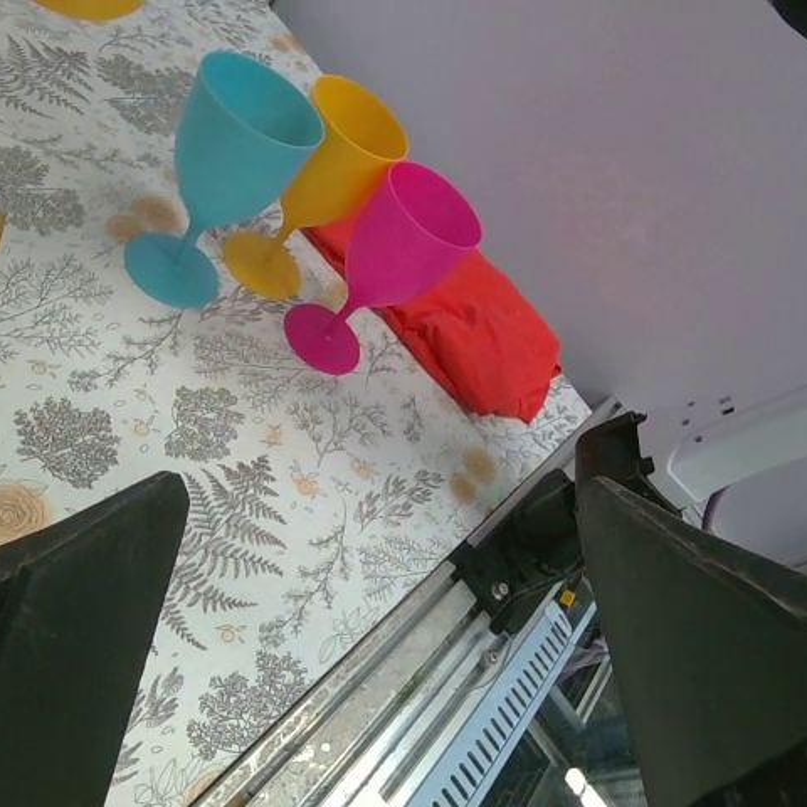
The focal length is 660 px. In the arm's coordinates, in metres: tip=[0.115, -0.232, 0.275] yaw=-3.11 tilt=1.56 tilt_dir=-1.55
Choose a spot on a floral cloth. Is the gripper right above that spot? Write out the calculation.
Floral cloth: pixel (337, 486)
Where the gripper would land: (72, 728)
Offset right in the picture ≈ 0.140 m
Offset up in the picture ≈ 0.190 m
Picture right, in the arm's axes = (cos(yaw), sin(yaw)) = (cos(-3.11), sin(-3.11)) = (-1.000, -0.032)
Picture up, in the arm's axes = (-sin(yaw), cos(yaw)) = (0.032, -1.000)
Move = offset right × picture right + offset up × picture up = 0.140 × (-1.000, -0.032) + 0.190 × (0.032, -1.000) = (-0.134, -0.194) m
Goal = tip + move = (0.115, -0.232) + (-0.134, -0.194) = (-0.019, -0.426) m
Length of the move = √((-0.134)² + (-0.194)²) = 0.236 m
Lined up (within 0.02 m)? 0.236 ≥ 0.02, so no
